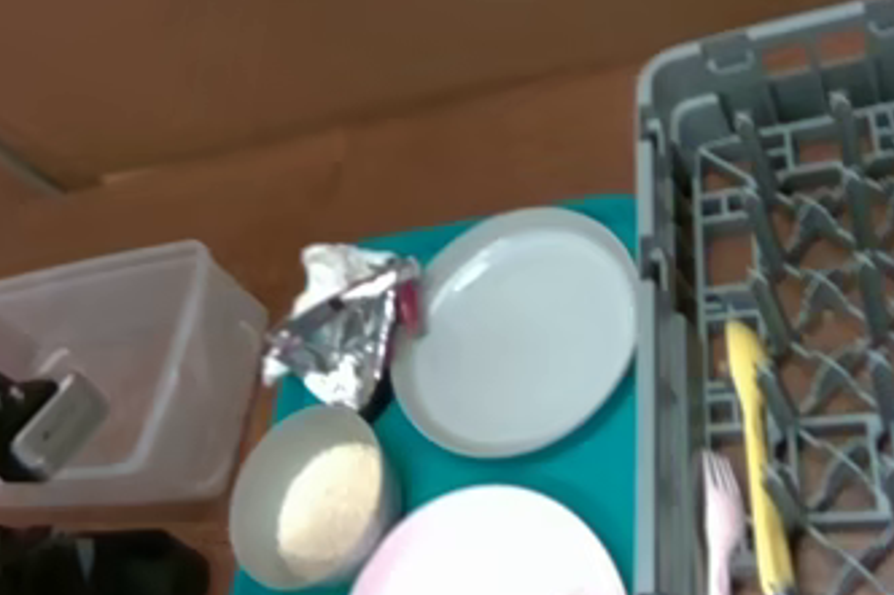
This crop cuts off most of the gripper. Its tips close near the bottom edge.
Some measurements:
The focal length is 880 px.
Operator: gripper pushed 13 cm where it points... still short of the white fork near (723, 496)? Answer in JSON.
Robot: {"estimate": true}
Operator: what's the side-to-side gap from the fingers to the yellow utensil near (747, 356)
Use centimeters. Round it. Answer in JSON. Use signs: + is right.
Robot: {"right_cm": 14}
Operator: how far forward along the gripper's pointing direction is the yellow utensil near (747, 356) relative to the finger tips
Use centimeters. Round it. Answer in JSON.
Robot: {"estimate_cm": 35}
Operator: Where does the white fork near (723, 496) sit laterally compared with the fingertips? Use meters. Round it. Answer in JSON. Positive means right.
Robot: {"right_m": 0.12}
